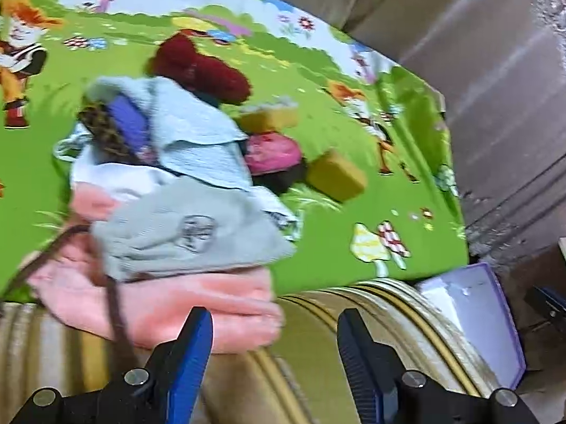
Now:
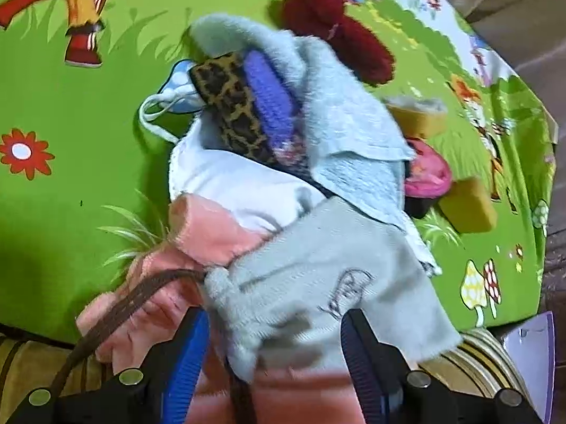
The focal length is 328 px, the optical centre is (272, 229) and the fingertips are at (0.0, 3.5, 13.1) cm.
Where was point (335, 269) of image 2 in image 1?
[180, 215]
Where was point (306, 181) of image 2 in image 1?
[161, 169]
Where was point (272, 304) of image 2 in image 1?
[132, 237]
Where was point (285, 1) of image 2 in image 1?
[154, 57]
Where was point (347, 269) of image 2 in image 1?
[190, 215]
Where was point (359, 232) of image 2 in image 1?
[205, 195]
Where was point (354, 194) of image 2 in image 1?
[198, 171]
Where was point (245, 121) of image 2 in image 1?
[113, 138]
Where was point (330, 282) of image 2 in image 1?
[175, 223]
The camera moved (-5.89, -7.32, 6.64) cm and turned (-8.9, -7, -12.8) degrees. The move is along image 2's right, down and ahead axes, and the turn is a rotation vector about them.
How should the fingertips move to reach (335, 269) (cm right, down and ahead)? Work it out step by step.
Same point in image 1: (180, 215)
Lens distortion: small
Without the rotation = (180, 215) rotated by (8.9, 7, 12.8) degrees = (231, 149)
Parallax in y = 149 - 269 = -120 px
Pixels from centre = 149 - 229 = -80 px
Depth = (focal length · move down - pixels from centre · move ahead) / parallax = (328 · (-7.32) - (-80) · 6.64) / (-120) = (-2400.96 - (-531.2)) / (-120) = -1869.76 / (-120) = 15.6 cm
Right of the camera = (x - centre x) · depth / focal length = (335 - 272) · 15.6 / 328 = 3.0 cm
Down from the camera = (y - centre y) · depth / focal length = (269 - 229) · 15.6 / 328 = 1.9 cm
Offset = (right, down, depth) - fingertips = (3.0, 1.9, 15.6) - (0.0, 3.5, 13.1) = (3.0, -1.6, 2.5) cm
If I closed now, would that point be between the fingertips? no
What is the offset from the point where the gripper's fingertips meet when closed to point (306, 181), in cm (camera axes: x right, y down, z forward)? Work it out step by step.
Same point in image 1: (161, 169)
Lens distortion: too large to triangulate
Depth ≈ 17.3 cm
Right of the camera = (x - centre x) · depth / focal length = (306 - 272) · 17.3 / 328 = 1.8 cm
Down from the camera = (y - centre y) · depth / focal length = (181 - 229) · 17.3 / 328 = -2.5 cm
Offset = (right, down, depth) - fingertips = (1.8, -2.5, 17.3) - (0.0, 3.5, 13.1) = (1.8, -6.0, 4.2) cm
If I closed now, would that point be between the fingertips? no
